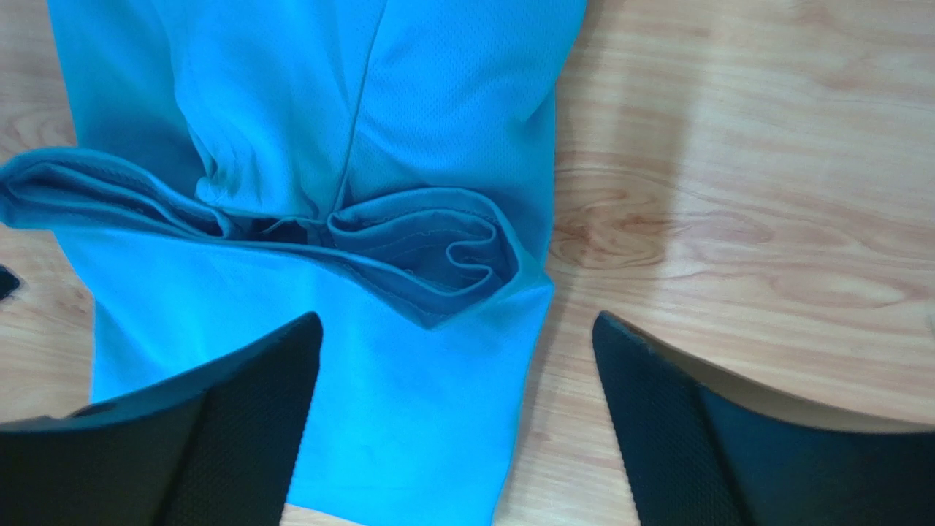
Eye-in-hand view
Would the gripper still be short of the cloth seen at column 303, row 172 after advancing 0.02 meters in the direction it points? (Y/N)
Y

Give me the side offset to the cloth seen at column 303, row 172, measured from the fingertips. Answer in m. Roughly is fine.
0.06 to the left

